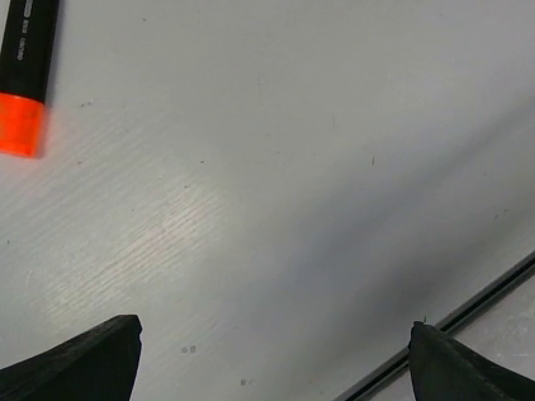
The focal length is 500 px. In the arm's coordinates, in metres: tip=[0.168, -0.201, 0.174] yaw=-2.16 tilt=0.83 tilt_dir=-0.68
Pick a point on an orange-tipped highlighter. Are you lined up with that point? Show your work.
Orange-tipped highlighter: pixel (22, 74)
Going straight down, the gripper lands at: (257, 286)
Error right in the image ≈ -0.132 m
Error up in the image ≈ 0.120 m
Image right, in the arm's axes = (cos(yaw), sin(yaw)) = (cos(-2.16), sin(-2.16)) = (-0.556, -0.831)
Image up, in the arm's axes = (-sin(yaw), cos(yaw)) = (0.831, -0.556)
Move = error right × image right + error up × image up = -0.132 × (-0.556, -0.831) + 0.120 × (0.831, -0.556) = (0.173, 0.043) m
Target = tip + move = (0.168, -0.201) + (0.173, 0.043) = (0.341, -0.158) m
Length of the move = √(0.173² + 0.043²) = 0.178 m
Lined up (within 0.02 m)? 0.178 ≥ 0.02, so no
